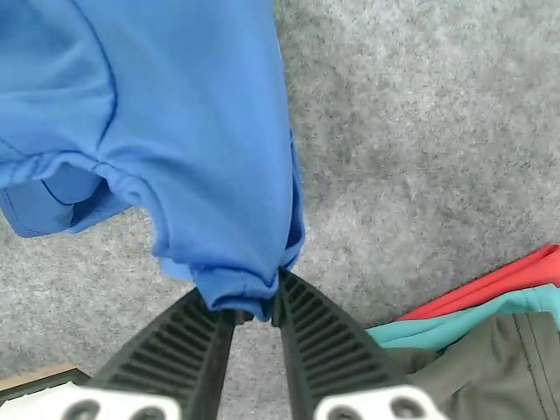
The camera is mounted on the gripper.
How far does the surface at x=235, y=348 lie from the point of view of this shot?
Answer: Roughly 269 millimetres.
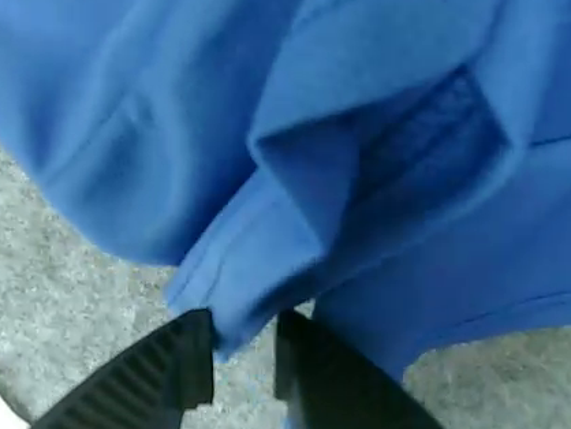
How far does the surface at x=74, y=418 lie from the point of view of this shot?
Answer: Roughly 94 millimetres.
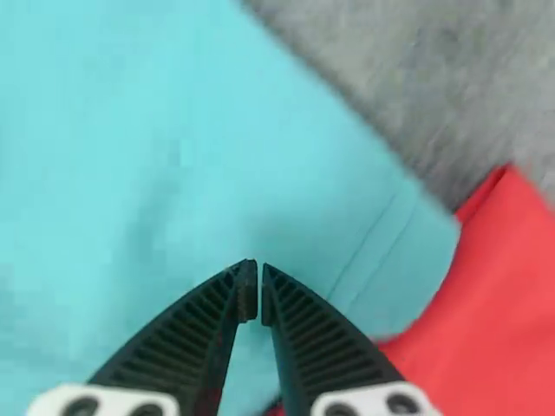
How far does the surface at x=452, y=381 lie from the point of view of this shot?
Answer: Roughly 158 millimetres.
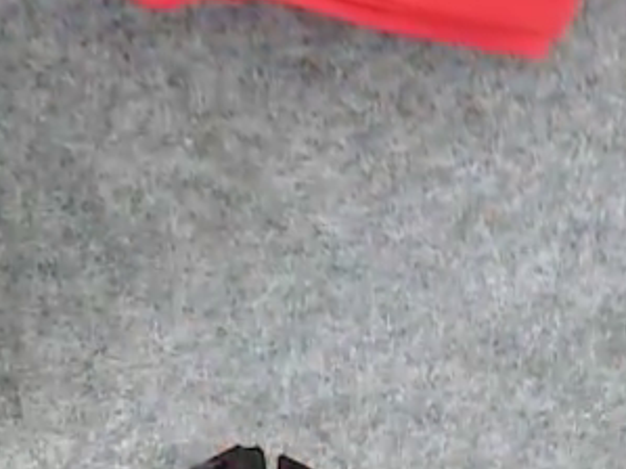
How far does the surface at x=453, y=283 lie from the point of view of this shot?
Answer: Roughly 248 millimetres.
